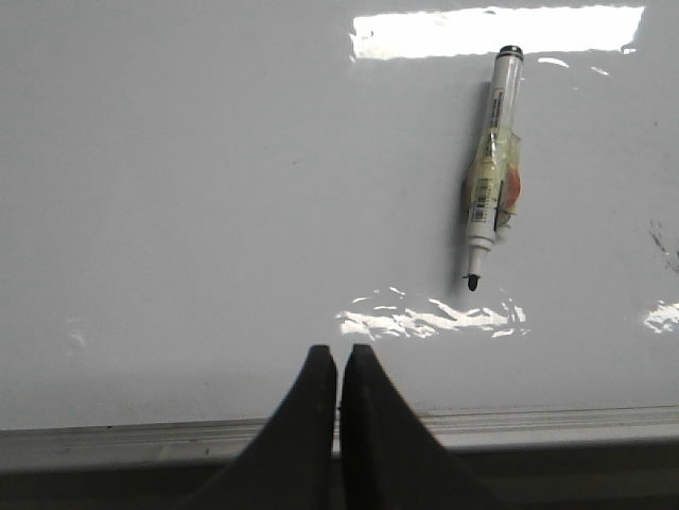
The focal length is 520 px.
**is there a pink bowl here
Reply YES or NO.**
NO

**Let me know the depth of the marker. Round it.**
27 cm

**For this image, determine the depth of point (472, 201). Round it.**
27 cm

**how far away is point (393, 319) from point (497, 390)
Round it.**
6 cm

